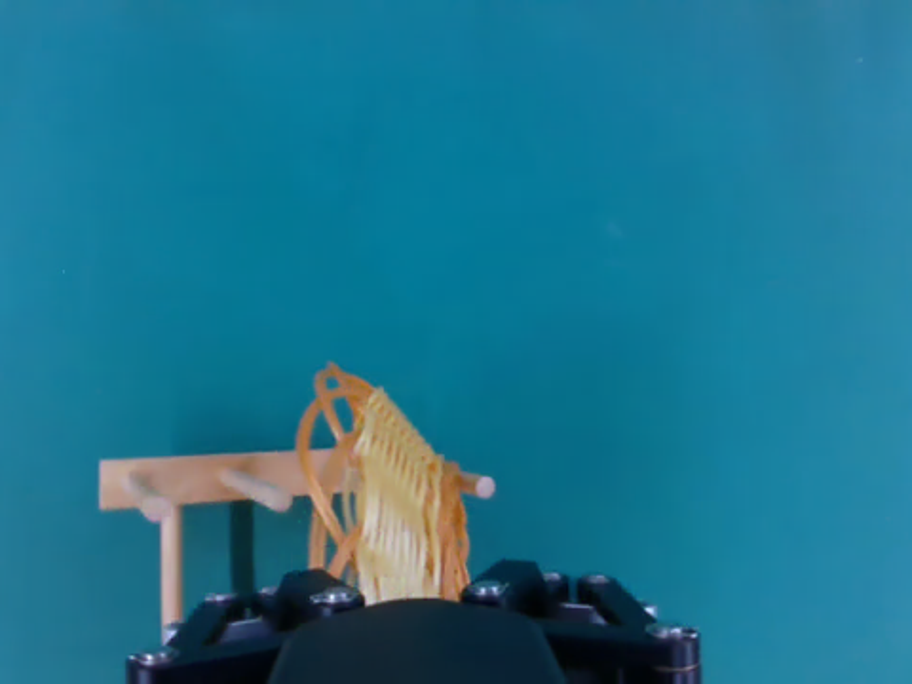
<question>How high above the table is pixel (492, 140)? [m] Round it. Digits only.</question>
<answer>0.00</answer>
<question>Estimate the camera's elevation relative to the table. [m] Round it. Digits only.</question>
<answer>0.47</answer>
